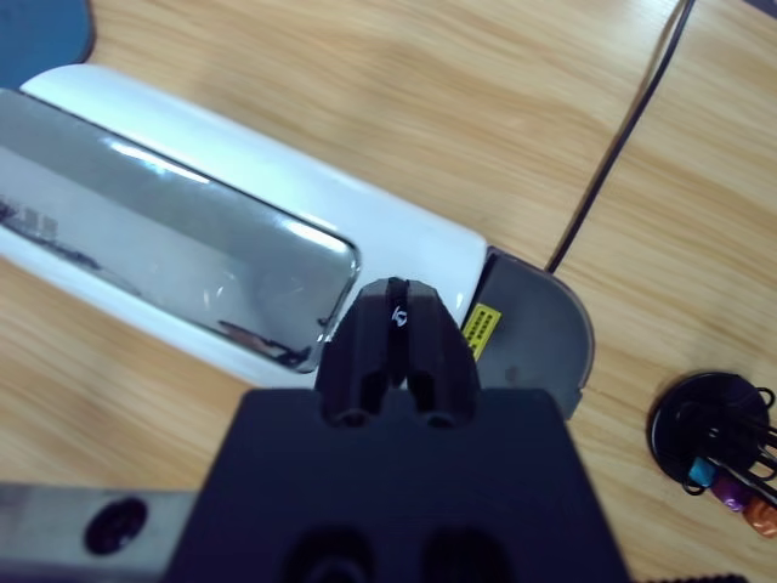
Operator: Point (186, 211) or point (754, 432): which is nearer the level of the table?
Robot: Point (754, 432)
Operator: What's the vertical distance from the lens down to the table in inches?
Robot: 13.3 inches
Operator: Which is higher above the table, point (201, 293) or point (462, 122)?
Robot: Point (201, 293)
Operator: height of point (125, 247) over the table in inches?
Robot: 8.6 inches
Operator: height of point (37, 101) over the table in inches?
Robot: 8.5 inches
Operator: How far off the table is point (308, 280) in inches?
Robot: 8.6 inches
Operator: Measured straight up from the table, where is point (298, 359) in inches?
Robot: 8.5 inches
